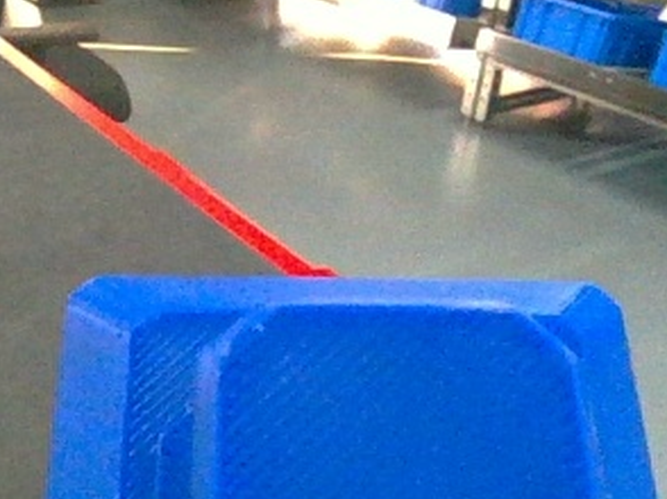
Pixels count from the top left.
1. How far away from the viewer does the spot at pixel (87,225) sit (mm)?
767
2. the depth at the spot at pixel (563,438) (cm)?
6.4
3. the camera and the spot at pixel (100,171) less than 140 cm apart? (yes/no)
Yes
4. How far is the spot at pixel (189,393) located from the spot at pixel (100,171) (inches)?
32.8
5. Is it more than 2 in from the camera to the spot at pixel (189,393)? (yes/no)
Yes
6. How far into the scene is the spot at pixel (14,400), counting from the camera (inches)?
21.3
